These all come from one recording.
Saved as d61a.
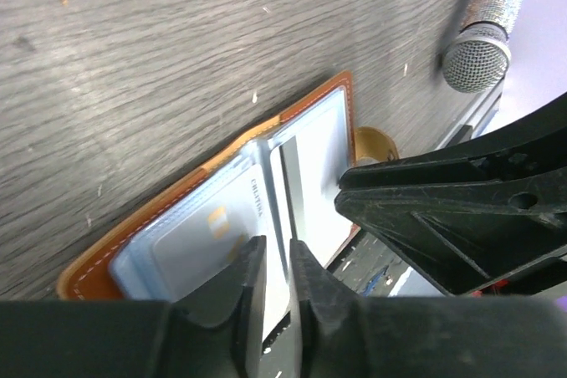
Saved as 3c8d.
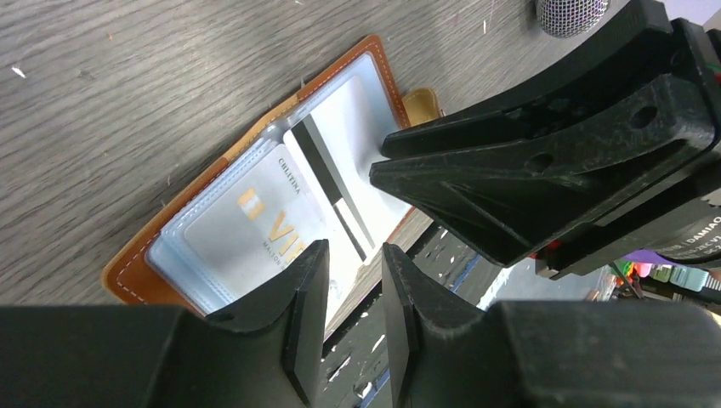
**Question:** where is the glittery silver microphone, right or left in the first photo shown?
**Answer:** right

